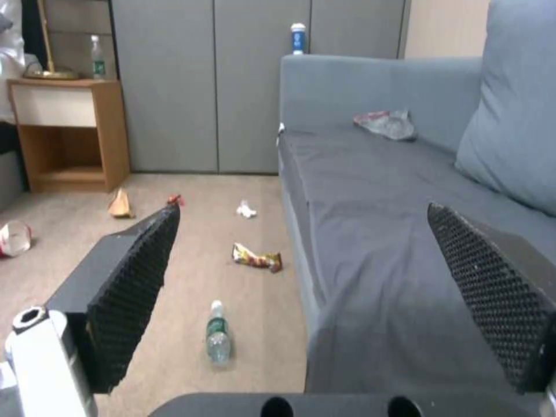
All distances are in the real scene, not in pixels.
The distance separating pixel (516, 59) and pixel (335, 129) is roughly 0.8 m.
The straight-line distance between pixel (336, 168) and pixel (44, 23) is 1.7 m.
In this image, the depth of pixel (263, 118) is roughly 1.8 m.
Looking at pixel (44, 23) and pixel (336, 168), what sits nearer the lens is pixel (336, 168).
Depth comparison of pixel (542, 153) and pixel (239, 108): the farther is pixel (239, 108).
